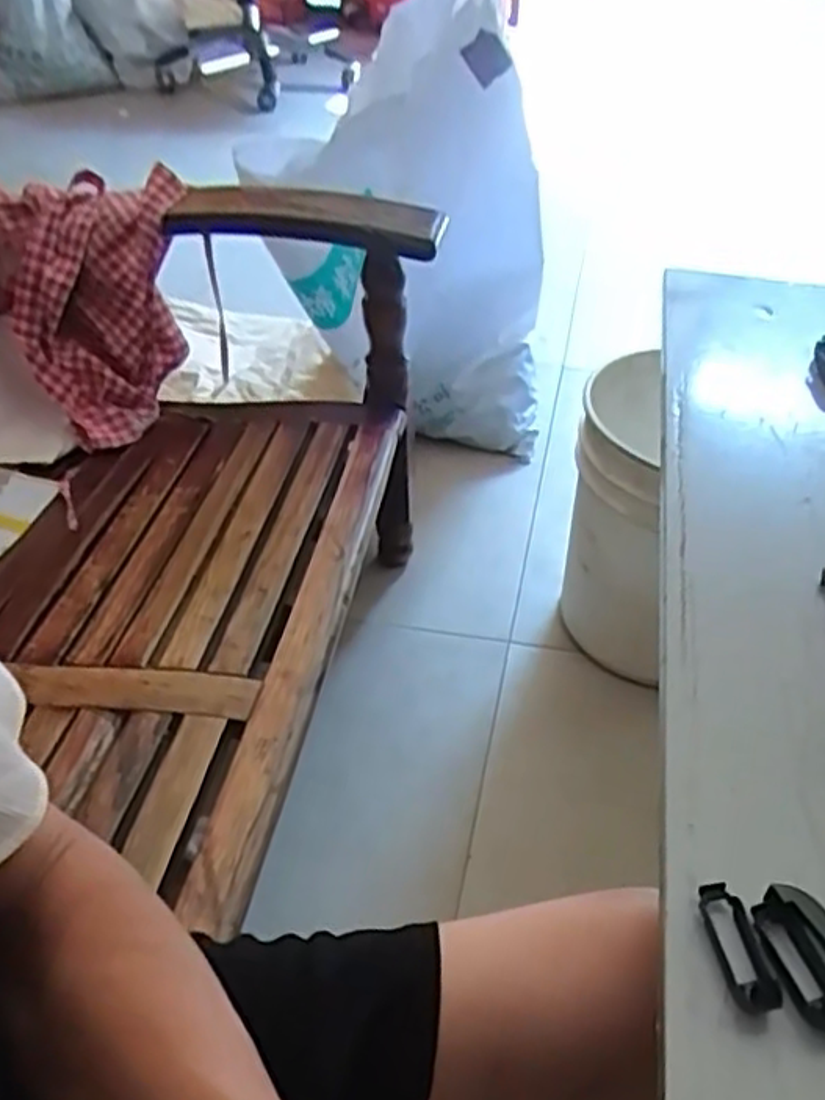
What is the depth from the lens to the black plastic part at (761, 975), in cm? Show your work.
Edges: (713, 882), (763, 1015)
Physical size parallel to the image plane ~ 5.7 cm
Size in pixels = sqrt((763 - 713)**2 + (1015 - 882)**2) = 142 px
Focal length ~ 910 px
Distance = focal length * physical size / size in pixels = 910 * 5.7 / 142 = 36.5 cm
